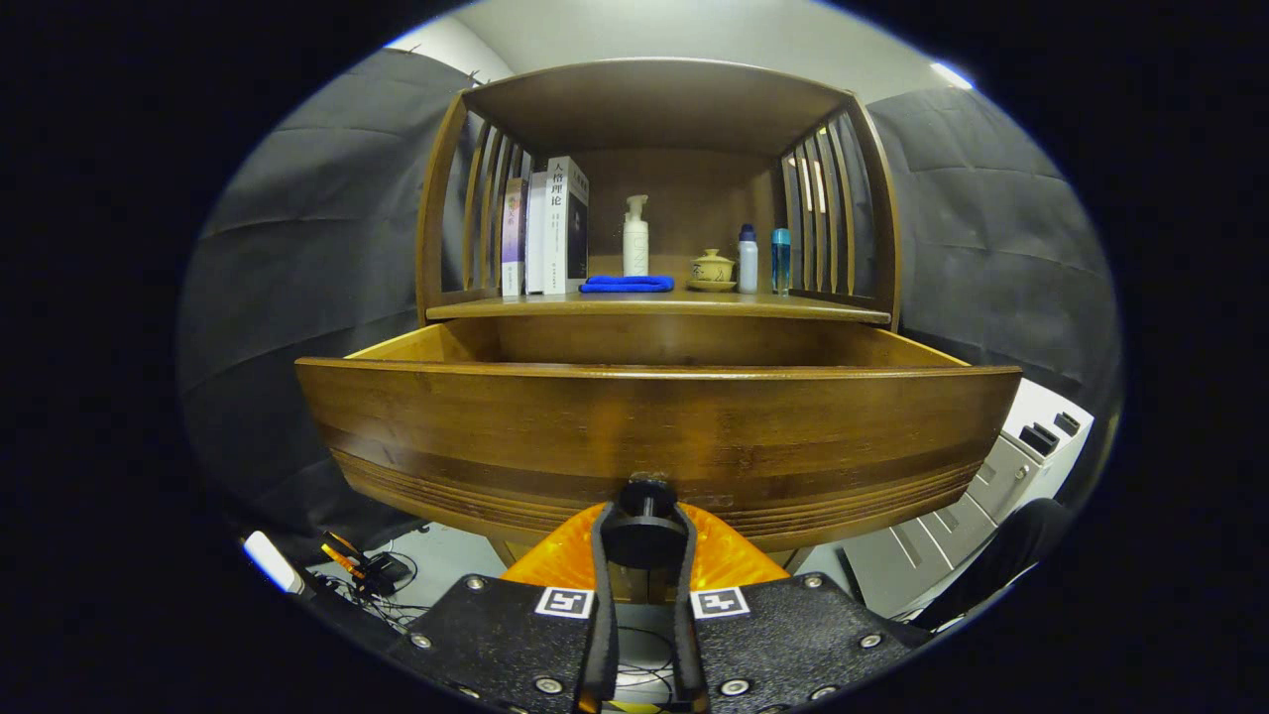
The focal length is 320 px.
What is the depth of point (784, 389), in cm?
12.9
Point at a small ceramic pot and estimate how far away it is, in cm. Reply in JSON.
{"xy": [711, 266], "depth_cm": 50.9}
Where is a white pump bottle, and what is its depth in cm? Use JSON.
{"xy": [636, 226], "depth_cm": 50.0}
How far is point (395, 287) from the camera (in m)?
0.717
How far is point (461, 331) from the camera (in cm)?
34.3
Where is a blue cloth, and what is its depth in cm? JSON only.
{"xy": [601, 284], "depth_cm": 49.2}
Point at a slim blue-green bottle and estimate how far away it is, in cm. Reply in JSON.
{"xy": [781, 246], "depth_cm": 51.4}
